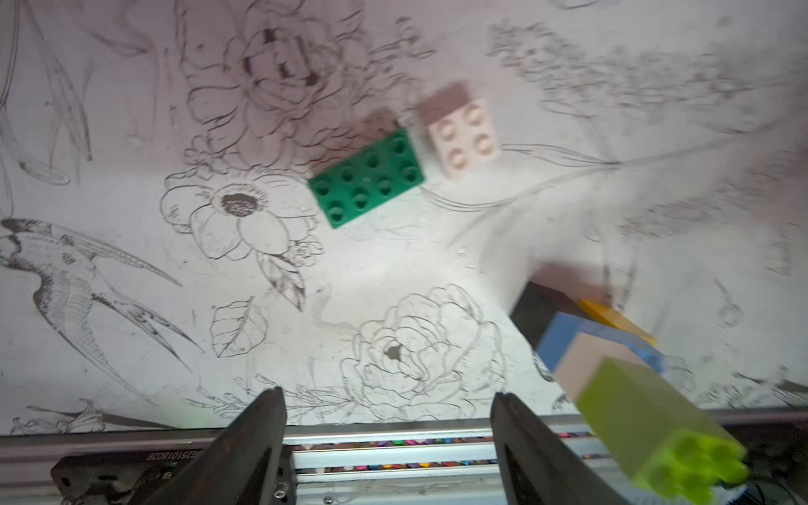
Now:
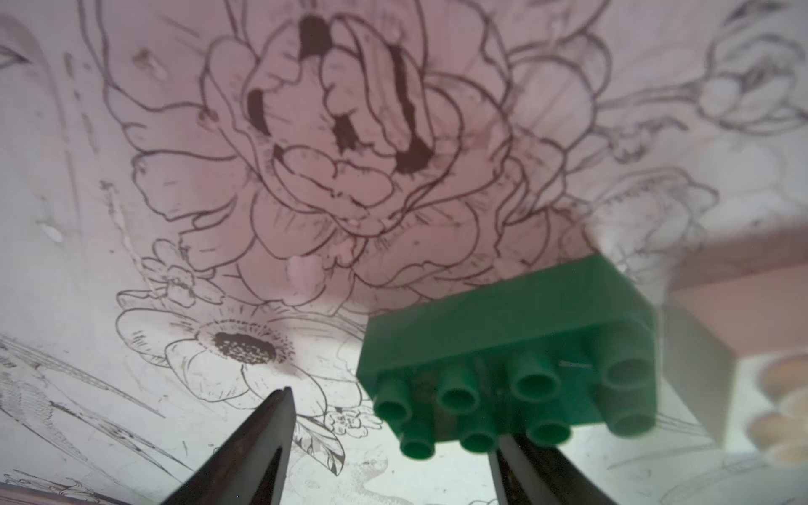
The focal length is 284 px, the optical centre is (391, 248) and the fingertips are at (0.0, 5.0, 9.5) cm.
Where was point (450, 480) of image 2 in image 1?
[372, 289]
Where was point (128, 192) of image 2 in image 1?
[183, 111]
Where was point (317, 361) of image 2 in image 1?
[281, 204]
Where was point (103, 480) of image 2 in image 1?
[115, 390]
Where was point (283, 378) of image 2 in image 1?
[262, 223]
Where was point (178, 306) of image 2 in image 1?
[202, 180]
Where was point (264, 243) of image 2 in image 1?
[251, 130]
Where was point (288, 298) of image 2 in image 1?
[264, 162]
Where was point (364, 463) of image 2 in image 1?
[317, 292]
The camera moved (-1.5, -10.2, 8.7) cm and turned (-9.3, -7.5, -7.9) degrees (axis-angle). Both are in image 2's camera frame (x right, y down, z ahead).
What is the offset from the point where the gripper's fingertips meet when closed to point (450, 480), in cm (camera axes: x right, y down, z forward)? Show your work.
Same point in image 1: (372, 289)
Lens distortion: small
Without the rotation = (372, 289) rotated by (9.3, 7.5, 7.9) degrees = (407, 242)
Shift in y = 242 - 480 = -238 px
Pixels from centre = 242 - 248 = -6 px
Depth = (focal length × move down - pixels from centre × move ahead) / shift = (284 × (-10.2) - (-6) × 8.7) / (-238) = (-2896.8 - (-52.2)) / (-238) = -2844.6 / (-238) = 12.0 cm
Right of the camera ≈ 2.5 cm
Down from the camera ≈ 9.2 cm
From the fingertips = (right, down, depth) - fingertips = (2.5, 9.2, 12.0) - (0.0, 5.0, 9.5) = (2.5, 4.2, 2.5) cm
Between the fingers? no
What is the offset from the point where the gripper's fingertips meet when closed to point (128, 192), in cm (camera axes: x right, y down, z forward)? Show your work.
Same point in image 1: (183, 111)
Lens distortion: small, but non-square pixels can throw off triangulation
Depth by eye ≈ 7.6 cm
Right of the camera = (x - centre x) × depth / focal length = (128 - 391) × 7.6 / 284 = -7.0 cm
Down from the camera = (y - centre y) × depth / focal length = (192 - 248) × 7.6 / 284 = -1.5 cm
From the fingertips = (right, down, depth) - fingertips = (-7.0, -1.5, 7.6) - (0.0, 5.0, 9.5) = (-7.0, -6.5, -1.9) cm
Between the fingers? no
